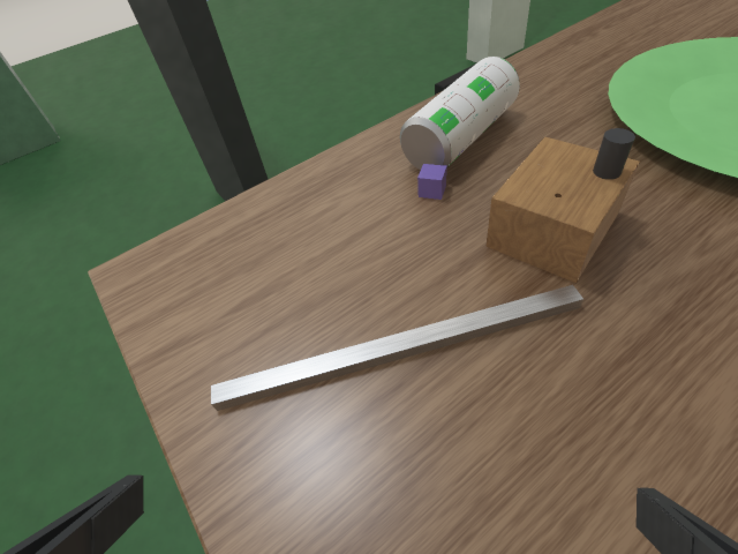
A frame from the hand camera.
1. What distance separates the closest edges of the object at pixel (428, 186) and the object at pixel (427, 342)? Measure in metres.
0.124 m
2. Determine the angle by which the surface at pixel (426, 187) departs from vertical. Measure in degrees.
0 deg
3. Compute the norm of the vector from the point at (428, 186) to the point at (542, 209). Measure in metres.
0.109 m
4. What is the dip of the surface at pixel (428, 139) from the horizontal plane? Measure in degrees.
90 deg
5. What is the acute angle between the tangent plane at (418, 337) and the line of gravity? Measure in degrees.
90 deg
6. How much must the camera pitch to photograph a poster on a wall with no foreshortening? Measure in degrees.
48 deg
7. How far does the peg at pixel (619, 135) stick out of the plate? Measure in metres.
0.027 m
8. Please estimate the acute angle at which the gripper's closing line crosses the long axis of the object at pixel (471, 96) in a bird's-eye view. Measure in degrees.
54 deg
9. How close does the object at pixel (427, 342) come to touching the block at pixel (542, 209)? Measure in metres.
0.011 m
